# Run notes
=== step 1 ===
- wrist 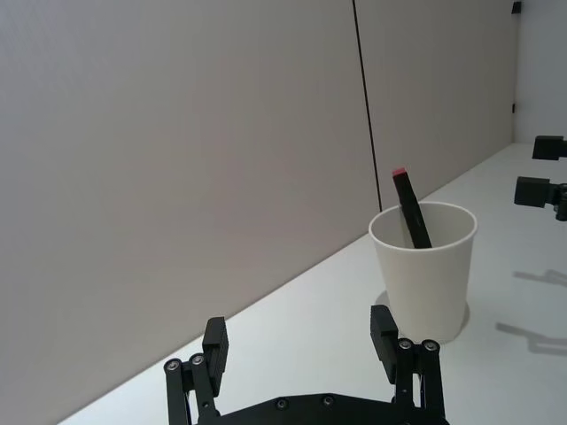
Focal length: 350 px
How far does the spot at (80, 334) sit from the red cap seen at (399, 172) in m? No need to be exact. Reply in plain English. Looks like 0.35 m.
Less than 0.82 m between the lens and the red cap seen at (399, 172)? Yes
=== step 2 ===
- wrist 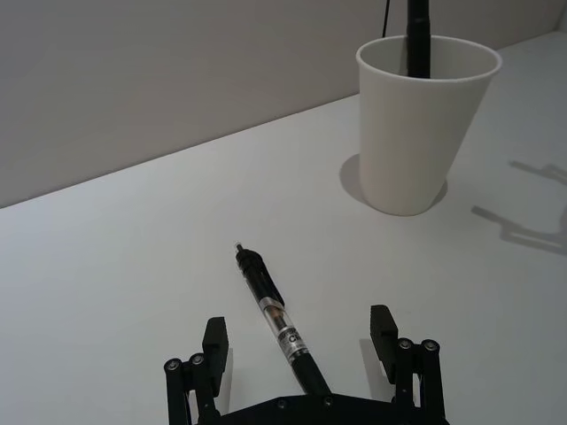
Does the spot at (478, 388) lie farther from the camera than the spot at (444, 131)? No
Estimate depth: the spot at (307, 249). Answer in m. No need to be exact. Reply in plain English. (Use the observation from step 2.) 0.25 m from the camera.
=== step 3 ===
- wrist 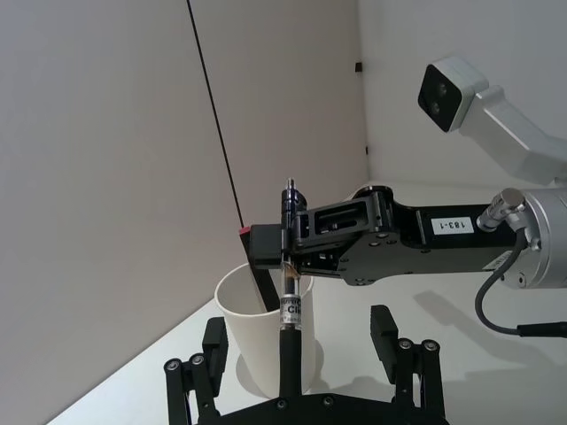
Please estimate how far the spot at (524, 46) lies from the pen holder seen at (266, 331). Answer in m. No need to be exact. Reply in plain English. It's about 0.64 m.
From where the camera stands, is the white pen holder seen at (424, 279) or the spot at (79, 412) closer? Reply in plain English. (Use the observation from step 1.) The white pen holder seen at (424, 279) is closer.
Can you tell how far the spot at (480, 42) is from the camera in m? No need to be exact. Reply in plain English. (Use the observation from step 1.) The spot at (480, 42) sits about 0.62 m away.
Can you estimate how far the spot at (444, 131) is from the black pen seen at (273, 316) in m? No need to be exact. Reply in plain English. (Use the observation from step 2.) ~0.16 m
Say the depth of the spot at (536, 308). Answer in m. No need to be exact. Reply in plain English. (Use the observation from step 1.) Its depth is about 0.34 m.
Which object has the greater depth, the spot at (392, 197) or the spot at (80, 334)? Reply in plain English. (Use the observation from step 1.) The spot at (392, 197) is the farther one.
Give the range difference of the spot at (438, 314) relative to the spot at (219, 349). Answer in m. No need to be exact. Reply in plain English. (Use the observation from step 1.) Estimated 0.15 m.
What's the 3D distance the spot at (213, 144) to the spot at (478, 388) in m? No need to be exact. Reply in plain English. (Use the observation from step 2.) I'd say 0.31 m.
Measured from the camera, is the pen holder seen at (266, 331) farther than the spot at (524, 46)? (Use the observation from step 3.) No
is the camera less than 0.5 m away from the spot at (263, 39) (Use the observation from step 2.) Yes
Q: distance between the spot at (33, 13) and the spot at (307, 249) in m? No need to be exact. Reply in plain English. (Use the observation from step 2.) That's roughly 0.26 m.
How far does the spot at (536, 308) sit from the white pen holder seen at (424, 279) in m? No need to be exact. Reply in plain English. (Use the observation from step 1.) 0.14 m or so.
